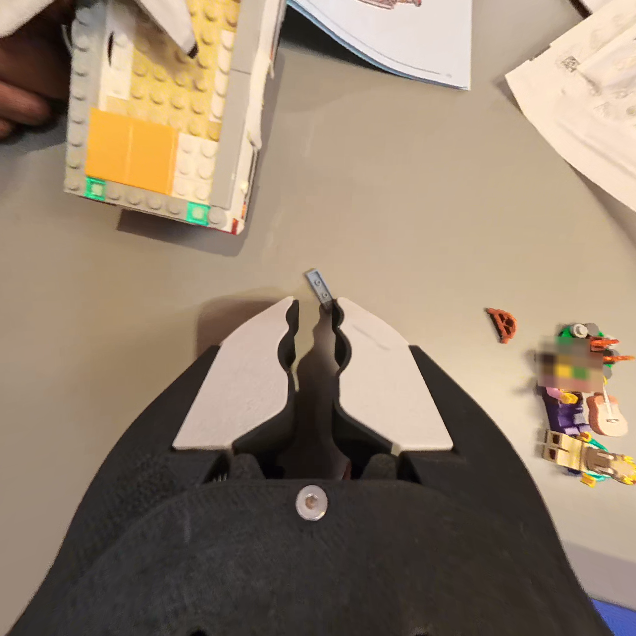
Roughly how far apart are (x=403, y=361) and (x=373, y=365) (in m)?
0.011

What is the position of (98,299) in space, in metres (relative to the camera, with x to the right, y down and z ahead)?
(-0.114, -0.009, 0.139)

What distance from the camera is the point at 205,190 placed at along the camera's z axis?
0.342 ft

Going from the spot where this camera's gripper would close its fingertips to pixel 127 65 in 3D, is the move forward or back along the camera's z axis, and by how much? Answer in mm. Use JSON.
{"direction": "back", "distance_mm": 47}

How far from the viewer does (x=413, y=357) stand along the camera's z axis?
9.0 centimetres

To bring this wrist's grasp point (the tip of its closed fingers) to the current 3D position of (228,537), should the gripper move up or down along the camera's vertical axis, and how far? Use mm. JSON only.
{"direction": "down", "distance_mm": 46}

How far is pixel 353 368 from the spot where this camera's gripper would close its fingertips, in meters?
0.065

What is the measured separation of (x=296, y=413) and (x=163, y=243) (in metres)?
0.117

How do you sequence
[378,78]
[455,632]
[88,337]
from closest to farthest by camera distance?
[455,632] → [88,337] → [378,78]

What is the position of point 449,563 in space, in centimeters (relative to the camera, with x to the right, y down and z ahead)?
(2.1, 3.9, 4.3)

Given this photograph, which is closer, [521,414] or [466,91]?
[521,414]

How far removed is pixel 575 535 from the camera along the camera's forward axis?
5.40 inches

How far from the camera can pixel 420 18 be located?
0.190 meters

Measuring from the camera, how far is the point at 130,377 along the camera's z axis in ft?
0.438

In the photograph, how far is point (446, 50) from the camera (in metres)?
0.189

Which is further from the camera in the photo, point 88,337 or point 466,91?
point 466,91

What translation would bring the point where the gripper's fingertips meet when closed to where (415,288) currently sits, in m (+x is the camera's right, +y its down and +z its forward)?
(0.058, -0.009, 0.011)

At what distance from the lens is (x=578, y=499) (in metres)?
0.141

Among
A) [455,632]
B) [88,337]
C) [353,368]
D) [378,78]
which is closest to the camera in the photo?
[455,632]

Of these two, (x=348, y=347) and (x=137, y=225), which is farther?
(x=137, y=225)

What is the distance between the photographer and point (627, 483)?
124 millimetres

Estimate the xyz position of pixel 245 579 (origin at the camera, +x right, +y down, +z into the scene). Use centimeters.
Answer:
(-1.1, 4.0, 4.1)

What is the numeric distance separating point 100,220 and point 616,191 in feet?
1.022

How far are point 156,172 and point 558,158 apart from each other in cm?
24.5

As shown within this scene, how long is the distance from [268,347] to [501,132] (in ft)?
0.709

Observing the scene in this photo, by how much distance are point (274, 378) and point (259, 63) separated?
4.55 inches

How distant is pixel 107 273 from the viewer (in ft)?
0.466
